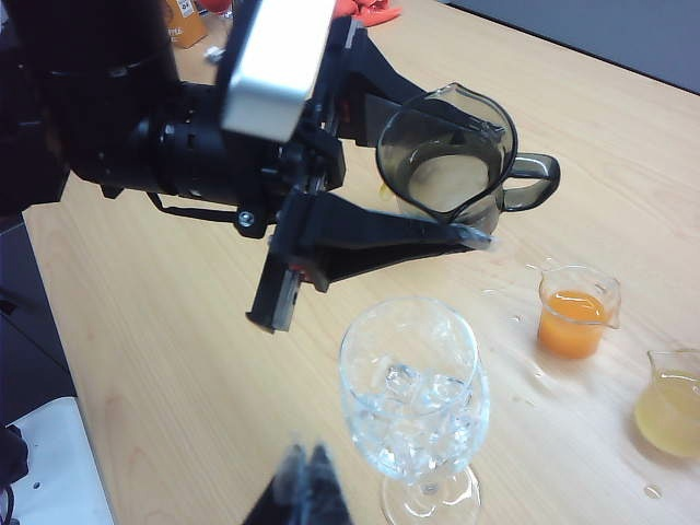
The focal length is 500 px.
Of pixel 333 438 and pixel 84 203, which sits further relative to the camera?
pixel 84 203

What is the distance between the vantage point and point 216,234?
2.000 feet

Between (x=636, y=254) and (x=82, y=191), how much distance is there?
71.1cm

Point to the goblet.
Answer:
[413, 394]

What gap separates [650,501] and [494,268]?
234mm

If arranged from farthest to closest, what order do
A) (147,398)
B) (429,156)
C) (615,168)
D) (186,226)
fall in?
(186,226) > (615,168) > (147,398) > (429,156)

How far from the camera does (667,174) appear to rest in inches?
21.69

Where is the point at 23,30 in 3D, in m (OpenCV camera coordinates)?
(-0.127, -0.088, 0.188)

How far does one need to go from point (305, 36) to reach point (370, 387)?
0.161 metres

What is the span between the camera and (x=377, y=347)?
0.817 ft

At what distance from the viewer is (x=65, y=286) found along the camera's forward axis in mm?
592

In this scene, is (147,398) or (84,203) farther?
(84,203)

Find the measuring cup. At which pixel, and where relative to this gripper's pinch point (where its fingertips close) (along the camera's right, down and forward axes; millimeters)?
(421, 142), offset (39, -91, 132)

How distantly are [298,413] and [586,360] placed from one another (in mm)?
252

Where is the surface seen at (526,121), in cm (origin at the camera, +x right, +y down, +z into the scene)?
(22.4, -18.3, 65.7)

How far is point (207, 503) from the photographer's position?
39.7 centimetres

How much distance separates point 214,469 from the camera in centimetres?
41.4

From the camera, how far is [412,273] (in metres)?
0.518

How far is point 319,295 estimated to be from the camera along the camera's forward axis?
519 millimetres
